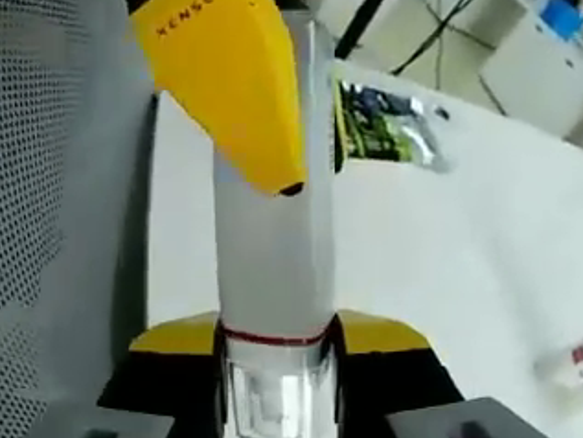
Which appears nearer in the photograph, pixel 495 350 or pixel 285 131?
pixel 285 131

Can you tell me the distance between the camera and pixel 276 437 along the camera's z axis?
3.75 inches

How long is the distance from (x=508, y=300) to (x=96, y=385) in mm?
358

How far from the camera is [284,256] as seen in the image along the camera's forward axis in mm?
97

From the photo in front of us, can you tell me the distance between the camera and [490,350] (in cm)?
30.0

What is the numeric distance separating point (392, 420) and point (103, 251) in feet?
0.663

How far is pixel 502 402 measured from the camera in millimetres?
276

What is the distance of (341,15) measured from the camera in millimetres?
1866

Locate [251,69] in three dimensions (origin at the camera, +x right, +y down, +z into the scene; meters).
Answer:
(-0.007, -0.028, 0.068)

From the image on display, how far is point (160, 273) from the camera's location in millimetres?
223

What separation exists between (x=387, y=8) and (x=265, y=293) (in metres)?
2.167

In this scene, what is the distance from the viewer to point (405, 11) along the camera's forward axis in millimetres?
2866

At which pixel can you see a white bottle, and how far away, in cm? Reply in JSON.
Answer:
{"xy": [276, 264], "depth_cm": 9.8}

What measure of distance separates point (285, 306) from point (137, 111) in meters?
0.236

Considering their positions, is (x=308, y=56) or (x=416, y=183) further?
(x=416, y=183)

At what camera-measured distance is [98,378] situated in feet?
0.594

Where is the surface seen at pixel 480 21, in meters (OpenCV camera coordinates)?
(1.871, -1.821, 3.085)

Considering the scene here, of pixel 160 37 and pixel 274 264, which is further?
pixel 274 264
